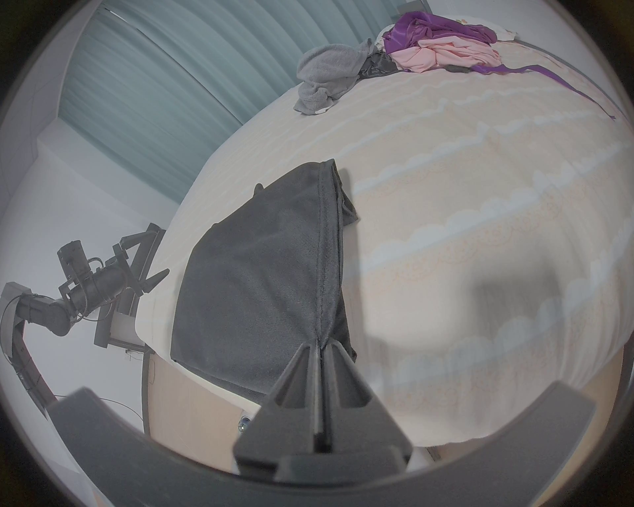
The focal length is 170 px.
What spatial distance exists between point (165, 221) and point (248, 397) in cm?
274.1

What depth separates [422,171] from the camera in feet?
0.41

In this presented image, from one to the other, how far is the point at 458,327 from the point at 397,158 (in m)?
0.15

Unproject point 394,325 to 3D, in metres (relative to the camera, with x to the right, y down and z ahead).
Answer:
(0.047, 0.043, 0.094)

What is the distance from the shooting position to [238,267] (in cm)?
16.8

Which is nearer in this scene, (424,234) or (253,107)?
(424,234)

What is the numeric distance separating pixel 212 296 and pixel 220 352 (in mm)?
66

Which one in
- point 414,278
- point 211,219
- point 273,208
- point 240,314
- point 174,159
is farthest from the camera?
point 174,159

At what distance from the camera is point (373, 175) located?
15.3cm

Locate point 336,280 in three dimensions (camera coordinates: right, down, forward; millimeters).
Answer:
(14, 18, 113)

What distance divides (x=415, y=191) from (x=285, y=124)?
1.408ft

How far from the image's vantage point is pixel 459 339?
70 mm

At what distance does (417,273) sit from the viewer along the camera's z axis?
0.324 feet

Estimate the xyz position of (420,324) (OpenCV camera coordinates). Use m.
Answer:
(0.060, 0.041, 0.086)

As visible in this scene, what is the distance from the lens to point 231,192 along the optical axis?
1.160 ft

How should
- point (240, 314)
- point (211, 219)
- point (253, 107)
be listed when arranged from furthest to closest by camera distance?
point (253, 107), point (211, 219), point (240, 314)

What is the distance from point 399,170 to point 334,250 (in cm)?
10.0

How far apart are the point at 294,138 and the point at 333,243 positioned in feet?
0.95

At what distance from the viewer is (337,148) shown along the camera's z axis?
207 mm

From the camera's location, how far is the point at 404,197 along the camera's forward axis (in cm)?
12.6

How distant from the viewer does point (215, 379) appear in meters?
0.14

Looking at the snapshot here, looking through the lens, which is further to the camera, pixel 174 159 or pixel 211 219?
pixel 174 159

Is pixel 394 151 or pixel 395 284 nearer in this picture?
pixel 395 284
